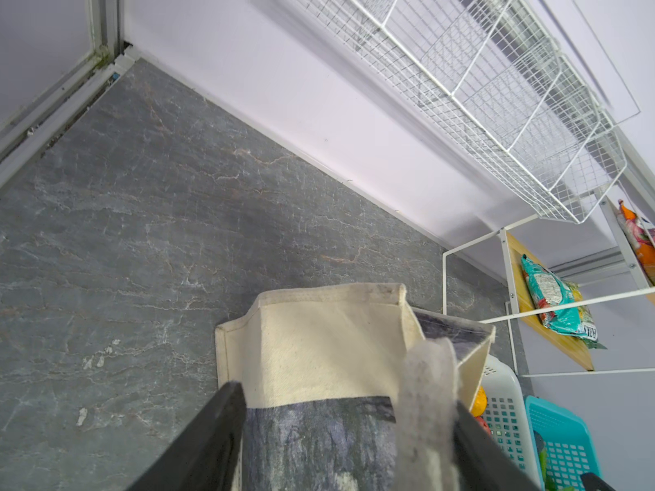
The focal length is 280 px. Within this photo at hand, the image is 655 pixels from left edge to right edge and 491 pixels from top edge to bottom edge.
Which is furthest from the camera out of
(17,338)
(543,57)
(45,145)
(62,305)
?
(543,57)

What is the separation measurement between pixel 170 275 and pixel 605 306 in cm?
103.9

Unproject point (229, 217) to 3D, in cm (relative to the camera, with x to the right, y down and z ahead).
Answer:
(-15.9, -4.2, 44.8)

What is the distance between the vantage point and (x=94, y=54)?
0.456 meters

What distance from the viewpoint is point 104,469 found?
0.898ft

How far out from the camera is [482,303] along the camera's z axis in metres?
0.771

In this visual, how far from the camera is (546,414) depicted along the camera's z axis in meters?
0.586

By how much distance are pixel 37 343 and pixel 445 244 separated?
0.812m

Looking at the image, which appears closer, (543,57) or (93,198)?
(93,198)

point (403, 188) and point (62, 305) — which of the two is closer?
point (62, 305)

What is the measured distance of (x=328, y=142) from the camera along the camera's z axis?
59.2cm

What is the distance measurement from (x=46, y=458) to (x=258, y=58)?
0.552 meters

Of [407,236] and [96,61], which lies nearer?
[96,61]

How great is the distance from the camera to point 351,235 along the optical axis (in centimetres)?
58.6

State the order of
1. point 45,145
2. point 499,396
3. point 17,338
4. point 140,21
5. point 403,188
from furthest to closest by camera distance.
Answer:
point 403,188 > point 499,396 > point 140,21 > point 45,145 > point 17,338

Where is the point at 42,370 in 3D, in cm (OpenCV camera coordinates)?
(-28.3, 11.6, 27.6)

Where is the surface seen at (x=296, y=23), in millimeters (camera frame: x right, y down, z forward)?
(-49, -327, 430)

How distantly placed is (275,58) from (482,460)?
1.809ft

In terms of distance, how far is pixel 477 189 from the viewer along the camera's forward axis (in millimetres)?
657

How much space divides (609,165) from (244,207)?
0.700 metres

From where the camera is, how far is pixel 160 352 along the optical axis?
333 mm

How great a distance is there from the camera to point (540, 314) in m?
0.546

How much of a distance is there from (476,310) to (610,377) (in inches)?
13.58
